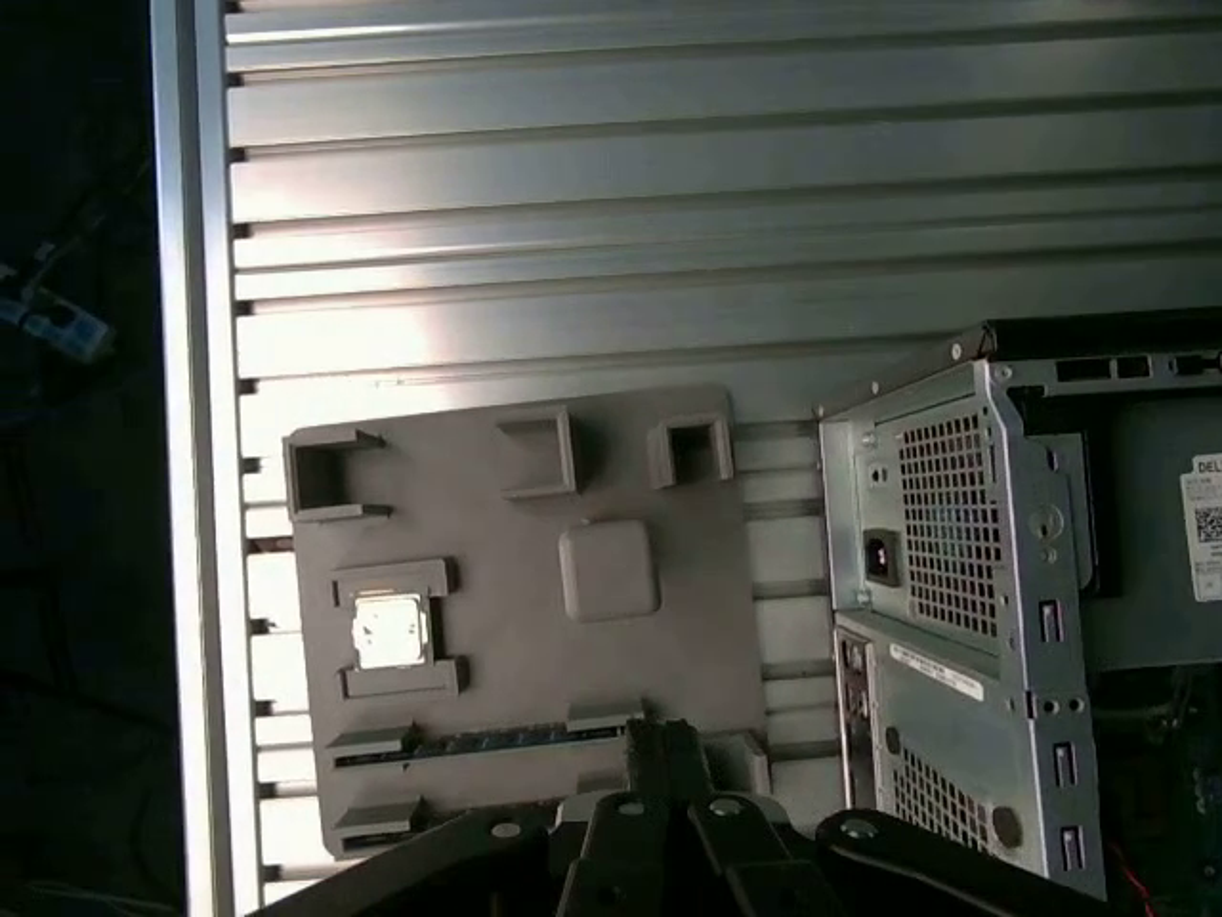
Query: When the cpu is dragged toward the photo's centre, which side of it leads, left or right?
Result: Right.
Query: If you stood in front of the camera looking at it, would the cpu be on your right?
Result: Yes.
